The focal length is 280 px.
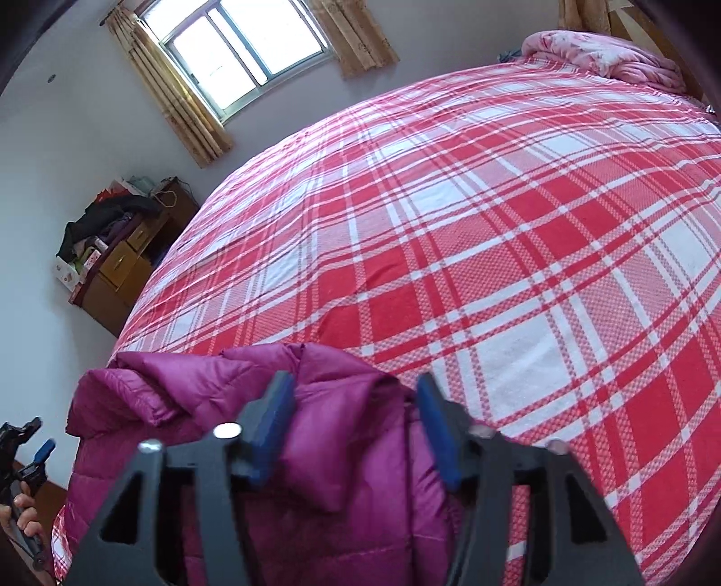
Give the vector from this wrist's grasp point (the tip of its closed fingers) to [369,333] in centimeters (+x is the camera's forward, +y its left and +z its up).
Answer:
(6.0, -1.0, 1.9)

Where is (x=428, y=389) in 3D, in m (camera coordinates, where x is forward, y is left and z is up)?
(0.106, -0.031, -0.033)

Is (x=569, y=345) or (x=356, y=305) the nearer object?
(x=569, y=345)

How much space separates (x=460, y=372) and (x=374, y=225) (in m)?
0.181

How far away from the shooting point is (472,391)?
13.2 cm

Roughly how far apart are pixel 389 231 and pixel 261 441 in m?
0.219

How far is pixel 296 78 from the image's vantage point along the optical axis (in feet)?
4.653

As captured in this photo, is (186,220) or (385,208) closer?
(385,208)

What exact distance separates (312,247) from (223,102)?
218.3 centimetres

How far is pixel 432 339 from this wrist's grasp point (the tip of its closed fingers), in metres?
0.061

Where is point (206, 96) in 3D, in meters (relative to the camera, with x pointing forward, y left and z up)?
(1.415, 1.109, 1.618)

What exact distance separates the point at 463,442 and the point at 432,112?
0.626m

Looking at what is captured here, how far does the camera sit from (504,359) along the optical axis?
13.4 centimetres

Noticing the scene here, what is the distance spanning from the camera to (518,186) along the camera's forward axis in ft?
0.688

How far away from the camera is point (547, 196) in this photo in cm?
18.5

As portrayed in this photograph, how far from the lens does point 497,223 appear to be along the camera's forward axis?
0.196 meters

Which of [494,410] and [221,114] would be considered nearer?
[494,410]

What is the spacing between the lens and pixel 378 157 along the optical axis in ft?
1.302

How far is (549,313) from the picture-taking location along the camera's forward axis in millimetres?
133

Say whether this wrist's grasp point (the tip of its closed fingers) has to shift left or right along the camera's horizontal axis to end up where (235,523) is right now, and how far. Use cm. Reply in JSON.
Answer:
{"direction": "left", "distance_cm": 2.8}

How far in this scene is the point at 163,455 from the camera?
6.4 cm

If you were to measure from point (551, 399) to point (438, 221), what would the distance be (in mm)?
176

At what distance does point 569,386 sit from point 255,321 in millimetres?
263

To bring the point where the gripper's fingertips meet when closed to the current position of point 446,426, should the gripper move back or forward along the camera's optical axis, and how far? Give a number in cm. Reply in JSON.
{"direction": "back", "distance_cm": 4.6}

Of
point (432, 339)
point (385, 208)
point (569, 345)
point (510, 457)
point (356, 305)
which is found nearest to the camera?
point (510, 457)

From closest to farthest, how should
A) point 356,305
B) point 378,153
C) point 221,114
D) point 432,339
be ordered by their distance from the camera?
point 432,339, point 356,305, point 378,153, point 221,114

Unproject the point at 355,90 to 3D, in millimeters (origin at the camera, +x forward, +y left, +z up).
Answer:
(1508, -21, 1538)
